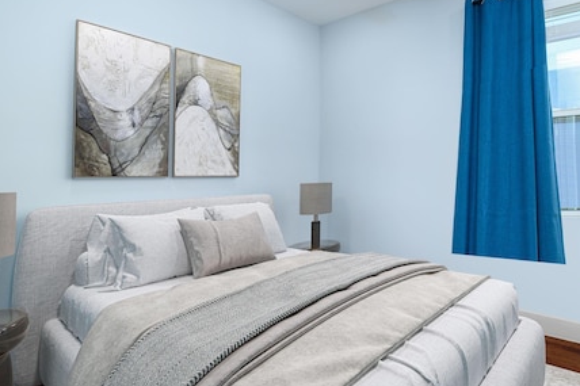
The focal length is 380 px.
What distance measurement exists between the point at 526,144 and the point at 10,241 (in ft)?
10.6

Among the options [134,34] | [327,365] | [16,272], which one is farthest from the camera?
[134,34]

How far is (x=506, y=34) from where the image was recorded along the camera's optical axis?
269 centimetres

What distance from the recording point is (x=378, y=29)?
3.65 meters

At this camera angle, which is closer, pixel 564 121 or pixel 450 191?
pixel 564 121

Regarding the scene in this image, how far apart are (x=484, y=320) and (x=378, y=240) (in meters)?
2.18

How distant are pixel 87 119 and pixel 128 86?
0.36 m

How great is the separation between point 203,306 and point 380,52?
303 centimetres

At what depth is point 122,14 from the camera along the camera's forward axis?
2736mm

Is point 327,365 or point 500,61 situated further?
point 500,61

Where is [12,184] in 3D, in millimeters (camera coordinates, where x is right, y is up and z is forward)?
(-1562, 62, 2395)

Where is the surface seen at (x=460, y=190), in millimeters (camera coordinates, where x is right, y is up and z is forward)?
(1440, 25, 3014)

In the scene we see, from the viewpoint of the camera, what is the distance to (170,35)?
298cm

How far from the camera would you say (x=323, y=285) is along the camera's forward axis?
1.79 metres

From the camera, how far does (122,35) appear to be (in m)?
2.71

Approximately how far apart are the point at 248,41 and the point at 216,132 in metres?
0.96

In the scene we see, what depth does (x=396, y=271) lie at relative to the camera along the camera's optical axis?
2025mm

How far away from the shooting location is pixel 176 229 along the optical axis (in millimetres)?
2498

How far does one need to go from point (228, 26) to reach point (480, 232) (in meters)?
2.80

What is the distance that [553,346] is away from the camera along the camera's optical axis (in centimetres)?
258

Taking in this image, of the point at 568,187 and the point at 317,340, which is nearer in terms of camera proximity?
the point at 317,340

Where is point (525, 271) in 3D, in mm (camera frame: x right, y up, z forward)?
(1861, -619, 2806)

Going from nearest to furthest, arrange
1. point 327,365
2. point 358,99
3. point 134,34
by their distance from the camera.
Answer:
point 327,365, point 134,34, point 358,99
